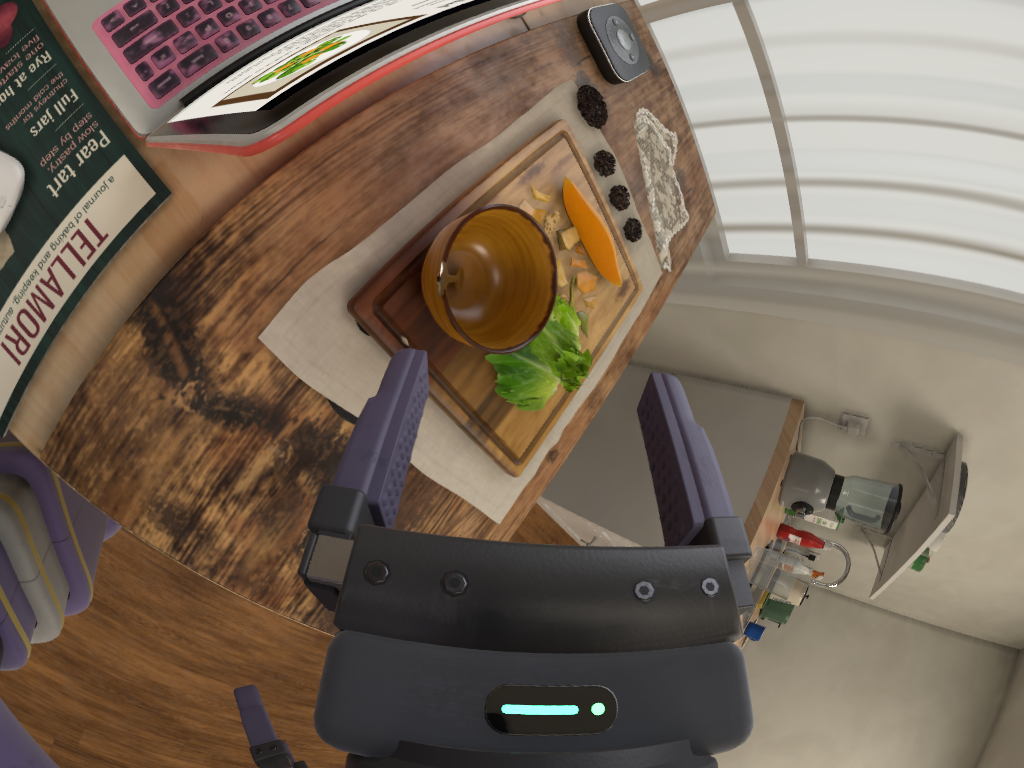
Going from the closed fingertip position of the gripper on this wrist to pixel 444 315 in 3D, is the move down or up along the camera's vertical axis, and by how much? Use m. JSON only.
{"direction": "up", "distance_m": 0.044}

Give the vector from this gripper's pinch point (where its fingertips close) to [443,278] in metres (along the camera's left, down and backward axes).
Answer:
(0.047, -0.059, -0.098)

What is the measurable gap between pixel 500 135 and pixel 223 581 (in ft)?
1.534

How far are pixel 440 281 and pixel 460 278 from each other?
10.1 cm

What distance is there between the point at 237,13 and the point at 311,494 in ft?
1.284

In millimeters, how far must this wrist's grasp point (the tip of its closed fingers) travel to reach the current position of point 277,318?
222

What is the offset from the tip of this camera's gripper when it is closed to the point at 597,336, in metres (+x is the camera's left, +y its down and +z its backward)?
(-0.091, -0.054, -0.344)

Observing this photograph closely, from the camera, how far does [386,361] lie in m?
0.323

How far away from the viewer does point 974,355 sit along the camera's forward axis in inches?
19.57

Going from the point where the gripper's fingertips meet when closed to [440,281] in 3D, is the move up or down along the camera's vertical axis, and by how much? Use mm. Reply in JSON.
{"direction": "up", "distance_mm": 56}

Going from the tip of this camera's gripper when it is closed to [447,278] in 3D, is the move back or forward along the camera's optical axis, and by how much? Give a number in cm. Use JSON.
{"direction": "forward", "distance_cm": 11.3}

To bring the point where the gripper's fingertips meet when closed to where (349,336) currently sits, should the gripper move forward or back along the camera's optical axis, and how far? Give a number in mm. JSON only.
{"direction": "forward", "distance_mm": 169}

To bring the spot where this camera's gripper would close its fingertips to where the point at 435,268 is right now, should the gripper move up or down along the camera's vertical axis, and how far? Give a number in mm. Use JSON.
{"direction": "up", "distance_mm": 75}

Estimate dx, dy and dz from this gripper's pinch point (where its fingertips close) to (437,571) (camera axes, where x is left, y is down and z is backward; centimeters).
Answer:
(2.0, 3.2, 6.8)

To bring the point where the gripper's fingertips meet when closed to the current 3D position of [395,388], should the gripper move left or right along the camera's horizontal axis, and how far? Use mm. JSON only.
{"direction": "left", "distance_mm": 39}

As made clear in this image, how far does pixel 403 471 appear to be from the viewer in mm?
104

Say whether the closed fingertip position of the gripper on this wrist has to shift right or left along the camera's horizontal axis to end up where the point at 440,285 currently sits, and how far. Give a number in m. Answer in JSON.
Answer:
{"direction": "left", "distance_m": 0.048}

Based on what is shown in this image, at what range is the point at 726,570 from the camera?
64 millimetres

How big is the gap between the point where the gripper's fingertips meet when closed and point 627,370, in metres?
1.400

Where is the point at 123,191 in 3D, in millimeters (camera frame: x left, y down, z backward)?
(262, -130, -171)
